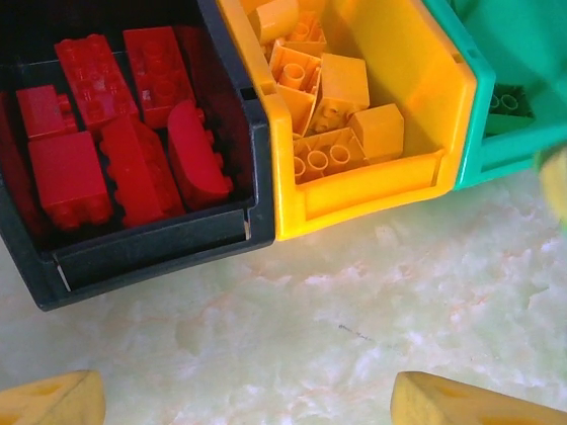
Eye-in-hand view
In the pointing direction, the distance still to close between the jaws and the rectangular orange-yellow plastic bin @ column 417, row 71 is 0.192 meters.
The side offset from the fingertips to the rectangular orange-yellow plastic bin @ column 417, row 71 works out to 0.100 meters right.
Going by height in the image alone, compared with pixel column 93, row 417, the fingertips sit higher.
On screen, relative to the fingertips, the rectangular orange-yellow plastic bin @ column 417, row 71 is higher.
